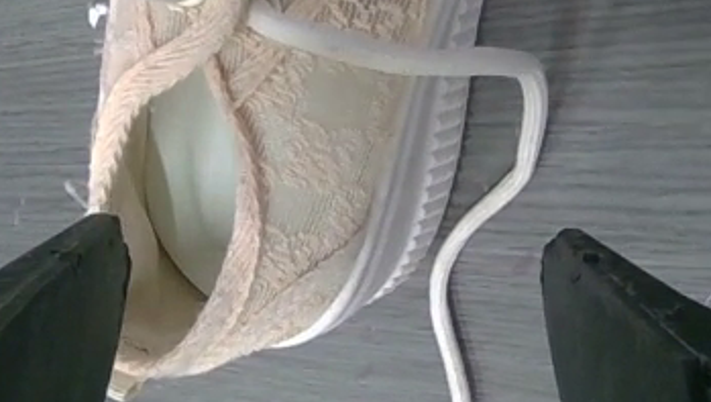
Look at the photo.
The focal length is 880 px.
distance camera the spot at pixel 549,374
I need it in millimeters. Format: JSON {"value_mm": 247}
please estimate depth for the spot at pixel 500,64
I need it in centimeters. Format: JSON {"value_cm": 18.5}
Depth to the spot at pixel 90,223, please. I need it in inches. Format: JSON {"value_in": 5.3}
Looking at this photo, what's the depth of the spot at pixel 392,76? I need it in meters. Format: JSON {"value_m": 0.169}
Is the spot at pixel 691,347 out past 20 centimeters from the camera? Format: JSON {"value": false}
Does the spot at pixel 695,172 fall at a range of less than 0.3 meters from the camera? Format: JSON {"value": true}
